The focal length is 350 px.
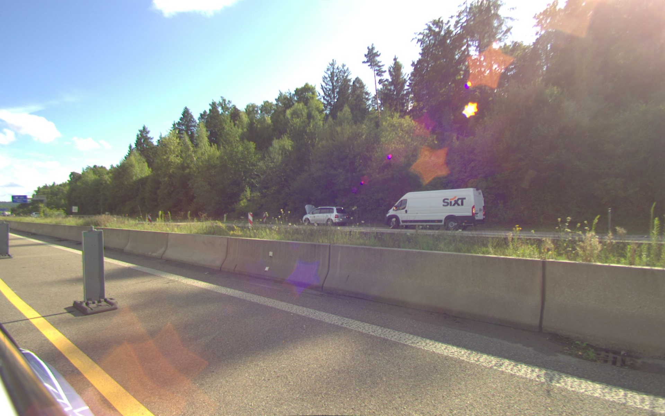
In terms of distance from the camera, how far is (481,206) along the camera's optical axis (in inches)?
833

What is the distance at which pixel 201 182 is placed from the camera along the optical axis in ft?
175

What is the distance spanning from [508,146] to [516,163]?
1.30 metres

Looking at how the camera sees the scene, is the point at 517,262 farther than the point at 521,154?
No

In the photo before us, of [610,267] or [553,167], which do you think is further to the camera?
[553,167]

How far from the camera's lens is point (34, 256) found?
12.4 m

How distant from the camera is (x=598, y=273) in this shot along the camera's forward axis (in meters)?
3.85

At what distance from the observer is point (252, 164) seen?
5143 cm

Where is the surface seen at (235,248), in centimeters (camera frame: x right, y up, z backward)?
(-227, -100, -856)

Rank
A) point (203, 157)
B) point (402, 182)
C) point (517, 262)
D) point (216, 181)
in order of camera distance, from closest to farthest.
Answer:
1. point (517, 262)
2. point (402, 182)
3. point (216, 181)
4. point (203, 157)

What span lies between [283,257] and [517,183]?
75.9 feet

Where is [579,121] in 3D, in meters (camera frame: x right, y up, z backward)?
(16.30, 5.34, -22.31)

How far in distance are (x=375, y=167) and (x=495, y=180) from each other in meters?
9.28

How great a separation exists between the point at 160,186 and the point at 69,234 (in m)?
46.2

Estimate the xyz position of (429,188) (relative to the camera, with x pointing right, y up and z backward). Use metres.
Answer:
(8.09, 1.45, -27.26)

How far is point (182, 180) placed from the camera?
55.7 metres

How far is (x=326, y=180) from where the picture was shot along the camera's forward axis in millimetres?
34078

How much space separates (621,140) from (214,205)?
1748 inches

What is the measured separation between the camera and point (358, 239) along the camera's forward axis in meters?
7.54

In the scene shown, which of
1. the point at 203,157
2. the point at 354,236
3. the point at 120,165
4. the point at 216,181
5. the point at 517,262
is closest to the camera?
the point at 517,262

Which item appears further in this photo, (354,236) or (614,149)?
(614,149)

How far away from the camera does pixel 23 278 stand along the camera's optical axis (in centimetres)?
807

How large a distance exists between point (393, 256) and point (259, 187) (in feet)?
159
